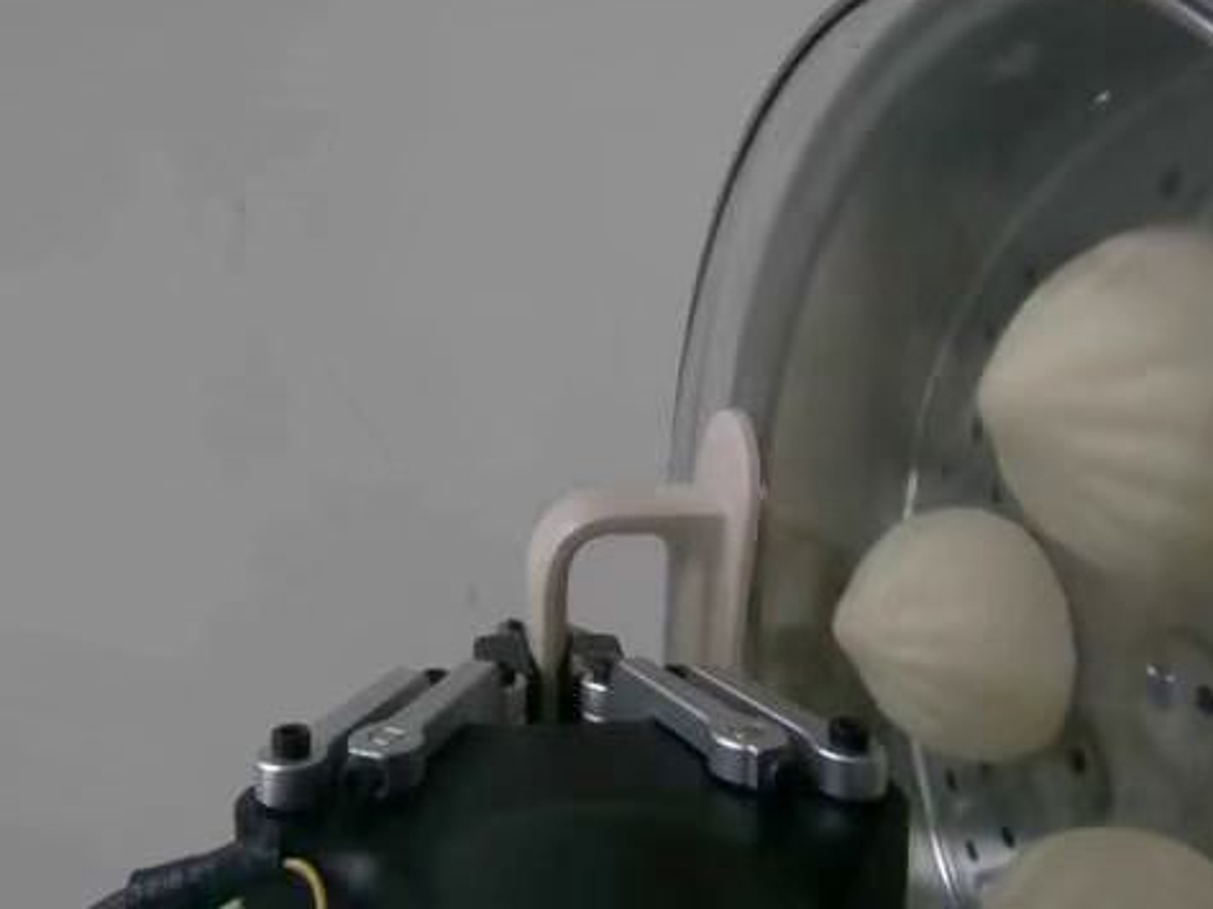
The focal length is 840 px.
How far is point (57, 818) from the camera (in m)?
0.532
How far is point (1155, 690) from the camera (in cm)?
20.6
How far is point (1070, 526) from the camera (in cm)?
18.5
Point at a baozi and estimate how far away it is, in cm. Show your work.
Location: (948, 618)
Endpoints: (872, 697), (1056, 580)
Size in the image = √((1056 − 872)² + (697 − 580)²) = 218 px
Real size ≈ 6.2 cm
Depth = focal length × real size / size in the image = 840 × 6.2 / 218 = 23.9 cm
